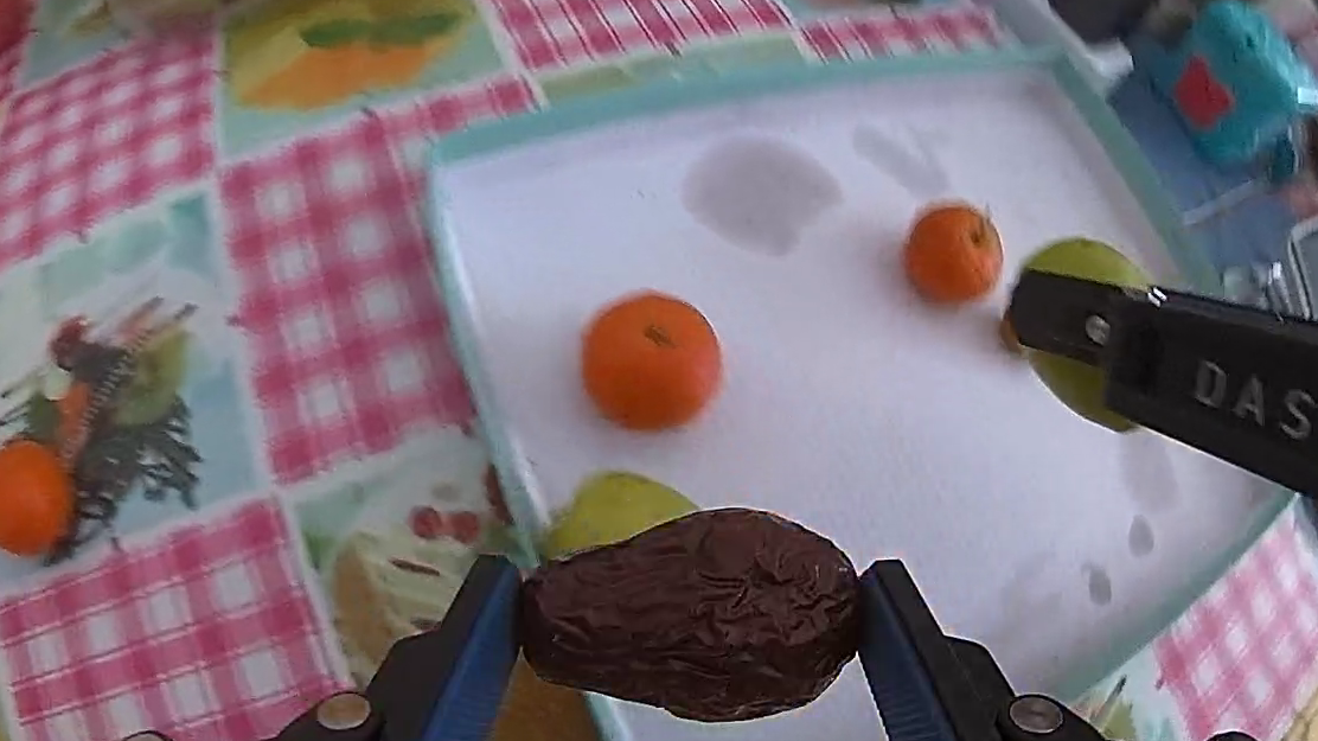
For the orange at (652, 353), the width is 3.8 cm.
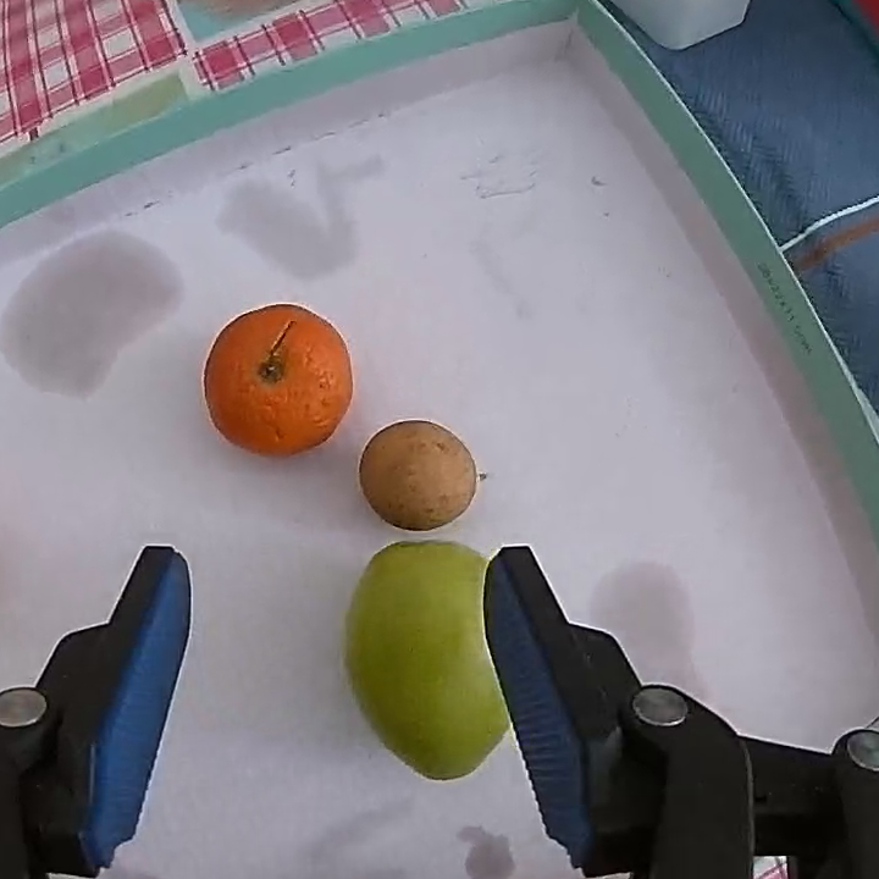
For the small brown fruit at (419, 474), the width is 2.6 cm.
